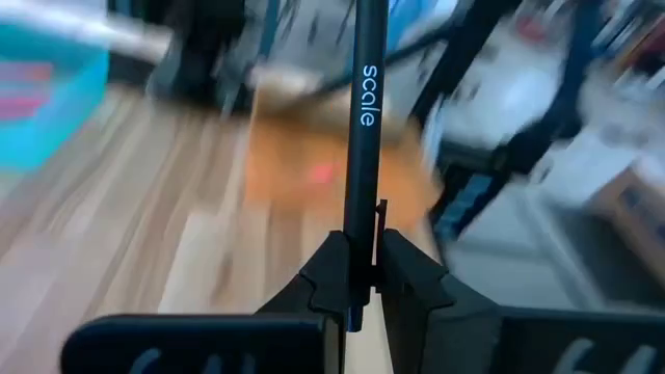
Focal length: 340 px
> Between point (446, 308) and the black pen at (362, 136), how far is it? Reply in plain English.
Roughly 0.050 m.
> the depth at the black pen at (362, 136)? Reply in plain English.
About 0.093 m.
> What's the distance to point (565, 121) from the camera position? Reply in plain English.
Point (565, 121) sits about 0.603 m away.
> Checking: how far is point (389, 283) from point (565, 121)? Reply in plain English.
Looks like 0.672 m.
